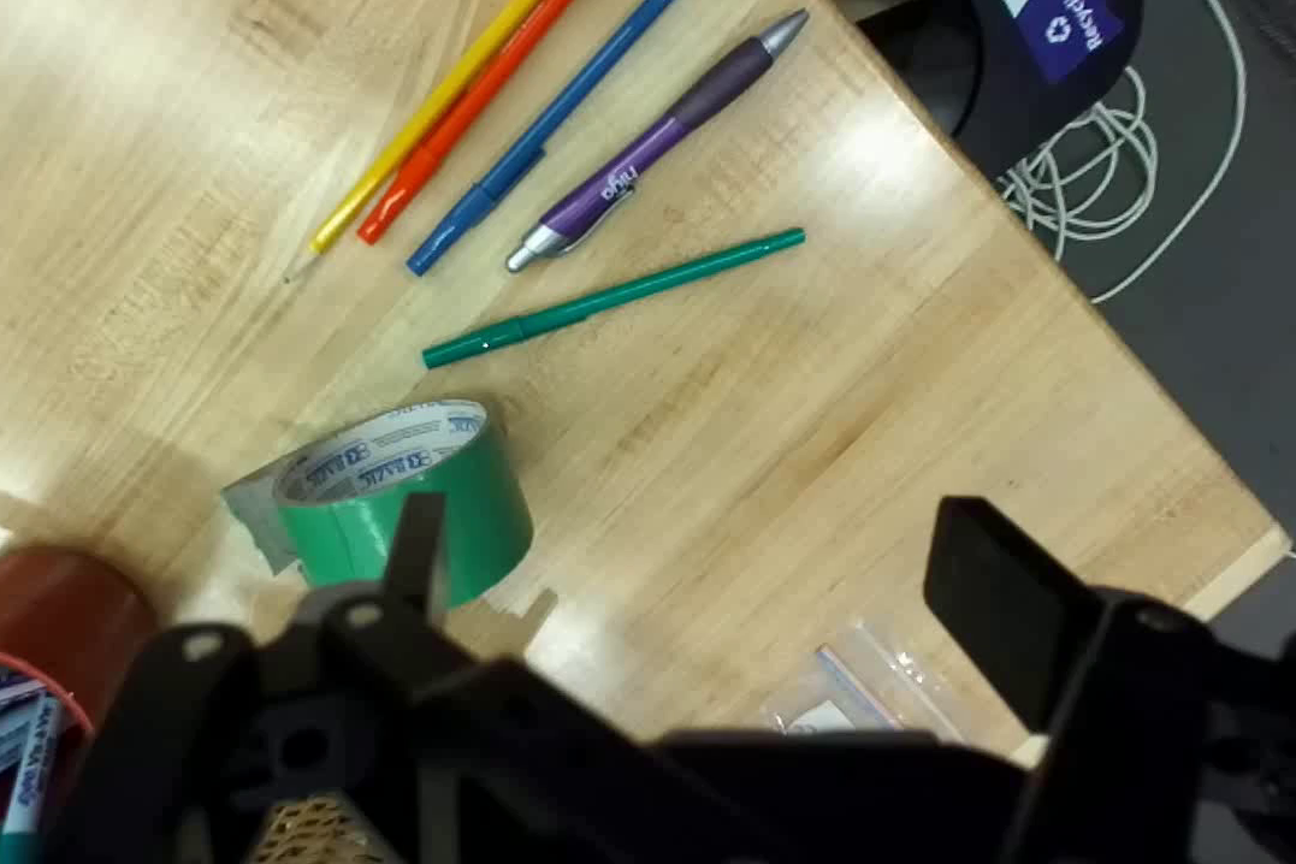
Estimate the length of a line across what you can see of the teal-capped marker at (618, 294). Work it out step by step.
Real span ≈ 15.4 cm
Edge pixels: (423, 360), (805, 233)
Span in pixels = √((805 − 423)² + (360 − 233)²) = 403 px
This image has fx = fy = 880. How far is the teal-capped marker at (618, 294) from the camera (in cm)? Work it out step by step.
Distance = focal length × real span / span in pixels = 880 × 15.4 / 403 = 33.6 cm
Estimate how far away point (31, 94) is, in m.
0.30
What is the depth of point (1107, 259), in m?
1.41
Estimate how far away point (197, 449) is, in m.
0.35
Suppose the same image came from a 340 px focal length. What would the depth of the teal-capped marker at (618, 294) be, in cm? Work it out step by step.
Distance = focal length × real span / span in pixels = 340 × 15.4 / 403 = 13.0 cm
